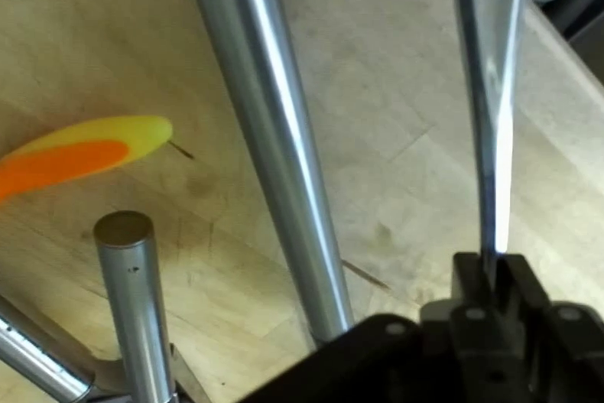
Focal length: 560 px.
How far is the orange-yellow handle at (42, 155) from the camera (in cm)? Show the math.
True size ≈ 1.6 cm
Edge pixels: (37, 138), (53, 185)
Size in pixels = √((53 − 37)² + (185 − 138)²) = 50 px
Distance = focal length × true size ÷ size in pixels = 560 × 1.6 ÷ 50 = 17.9 cm
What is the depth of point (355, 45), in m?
0.174
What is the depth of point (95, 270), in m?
0.238
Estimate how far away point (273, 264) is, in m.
0.239
